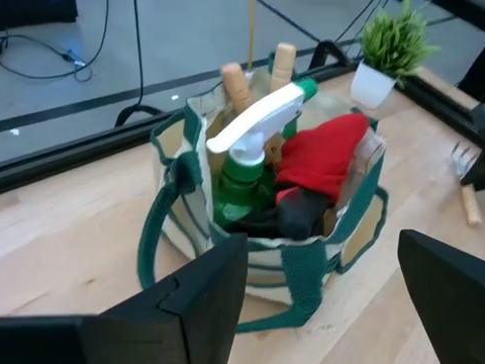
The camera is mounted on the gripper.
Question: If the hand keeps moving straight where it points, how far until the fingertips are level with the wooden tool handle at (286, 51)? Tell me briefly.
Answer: Estimated 19.8 centimeters.

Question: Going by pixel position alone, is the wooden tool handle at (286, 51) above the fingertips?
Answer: Yes.

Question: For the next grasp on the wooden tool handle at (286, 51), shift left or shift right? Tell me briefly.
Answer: Should be left.

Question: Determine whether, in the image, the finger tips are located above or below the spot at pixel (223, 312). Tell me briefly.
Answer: In the image, the finger tips are above the spot at pixel (223, 312).

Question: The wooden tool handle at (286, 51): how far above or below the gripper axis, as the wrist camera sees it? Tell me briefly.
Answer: A correction of 6.8 centimeters up.

